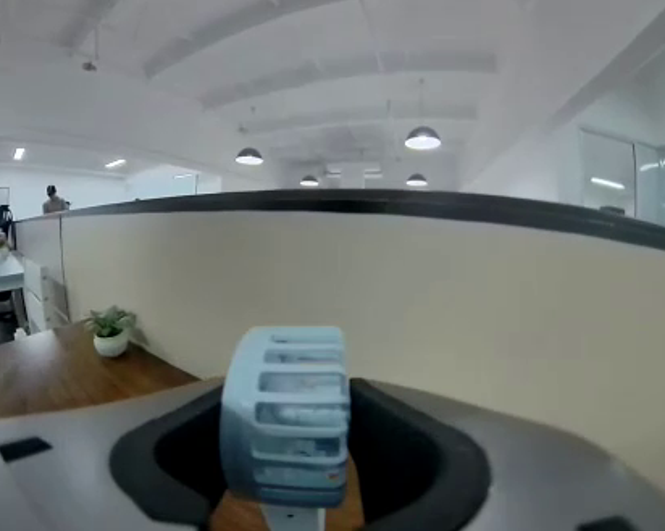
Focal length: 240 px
The distance between the lens and the small pale-blue fan at (288, 410) is 0.079 m.
The small pale-blue fan at (288, 410) and the surface at (286, 221) sit about 0.192 m from each other.
The estimated depth of the surface at (405, 283) from the camera is 0.216 m.
The camera is separated from the surface at (286, 221) by 0.242 m.
Between the surface at (115, 236) and the surface at (407, 181), the one more in the foreground is the surface at (115, 236).
